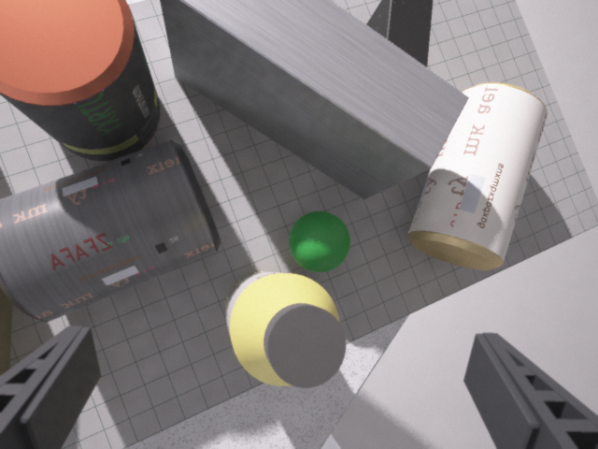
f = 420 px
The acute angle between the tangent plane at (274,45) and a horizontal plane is 0 deg.
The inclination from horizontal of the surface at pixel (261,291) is 66 deg.
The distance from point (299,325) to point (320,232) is 12.2 centimeters.
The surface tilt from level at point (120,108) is 90 deg.
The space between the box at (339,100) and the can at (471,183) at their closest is 2.4 centimeters.
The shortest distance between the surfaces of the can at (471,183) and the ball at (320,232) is 4.4 centimeters.
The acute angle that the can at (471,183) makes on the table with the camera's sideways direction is 68 deg.
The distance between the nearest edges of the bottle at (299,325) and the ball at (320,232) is 1.2 centimeters.
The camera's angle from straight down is 13 deg.
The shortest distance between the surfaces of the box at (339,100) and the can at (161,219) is 4.9 centimeters.
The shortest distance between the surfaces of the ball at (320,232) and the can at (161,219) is 4.7 centimeters.
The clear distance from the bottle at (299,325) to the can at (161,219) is 2.5 centimeters.
